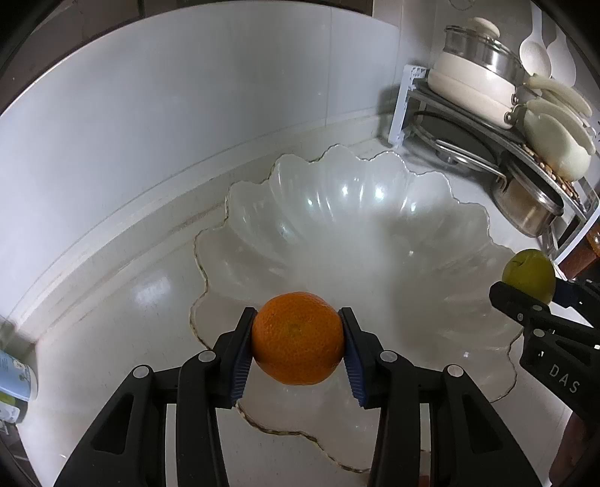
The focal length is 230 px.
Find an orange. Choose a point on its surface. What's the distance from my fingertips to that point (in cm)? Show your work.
Where the fingertips would meet: at (297, 314), depth ≈ 13.1 cm
Orange: at (298, 339), depth ≈ 8.7 cm
Forward = object depth − fingertip depth = 8.7 − 13.1 = -4.4 cm
Right of the fingertips ≈ 0.1 cm
Down from the fingertips ≈ -0.1 cm
Straight-line distance = √(forward² + right² + down²) = √((-4.4)² + 0.1² + (-0.1)²) = 4.4 cm
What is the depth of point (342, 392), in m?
0.148
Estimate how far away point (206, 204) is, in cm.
26.5
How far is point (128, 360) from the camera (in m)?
0.164
